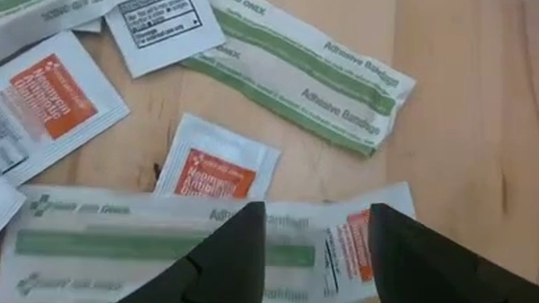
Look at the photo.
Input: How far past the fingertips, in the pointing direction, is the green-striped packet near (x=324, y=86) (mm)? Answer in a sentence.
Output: In the gripper's forward direction, the gap from the tips to the green-striped packet near (x=324, y=86) measures 47 mm.
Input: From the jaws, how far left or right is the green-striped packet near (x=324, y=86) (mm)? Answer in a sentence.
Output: The left-right offset of the green-striped packet near (x=324, y=86) with respect to the end effector is 5 mm to the right.
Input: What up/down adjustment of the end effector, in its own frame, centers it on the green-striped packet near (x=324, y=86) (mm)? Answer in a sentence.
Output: The vertical component of the green-striped packet near (x=324, y=86)'s offset from the gripper axis, in the wrist image, is 24 mm up.
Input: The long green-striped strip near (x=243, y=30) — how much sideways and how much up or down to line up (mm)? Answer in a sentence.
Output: In its own frame, the gripper should go toward the long green-striped strip near (x=243, y=30) by 22 mm to the left and 41 mm up.
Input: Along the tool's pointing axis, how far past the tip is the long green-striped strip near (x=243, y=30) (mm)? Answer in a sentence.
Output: The forward distance from the fingertips along the tool axis to the long green-striped strip near (x=243, y=30) is 51 mm.
